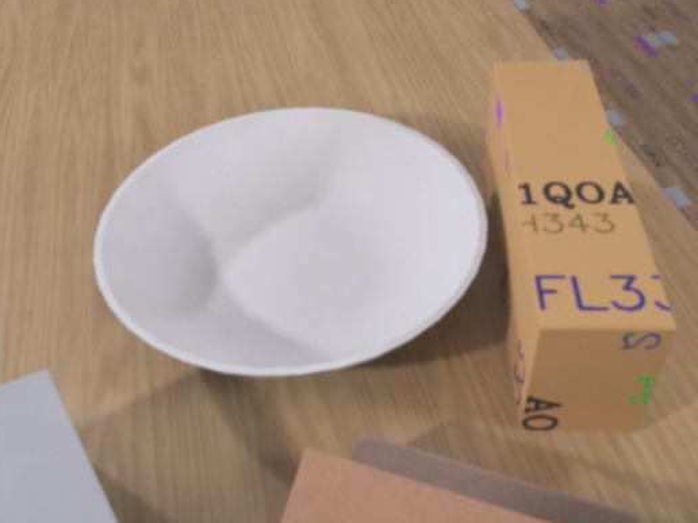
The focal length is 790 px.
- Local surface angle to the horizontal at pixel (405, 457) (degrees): 0°
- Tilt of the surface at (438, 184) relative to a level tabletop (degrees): 51°
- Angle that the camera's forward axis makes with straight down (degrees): 45°
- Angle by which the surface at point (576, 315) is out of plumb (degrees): 90°
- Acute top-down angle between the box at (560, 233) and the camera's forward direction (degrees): 4°
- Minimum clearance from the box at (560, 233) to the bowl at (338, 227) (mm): 8 millimeters
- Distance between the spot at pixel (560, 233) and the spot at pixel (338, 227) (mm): 117 millimeters
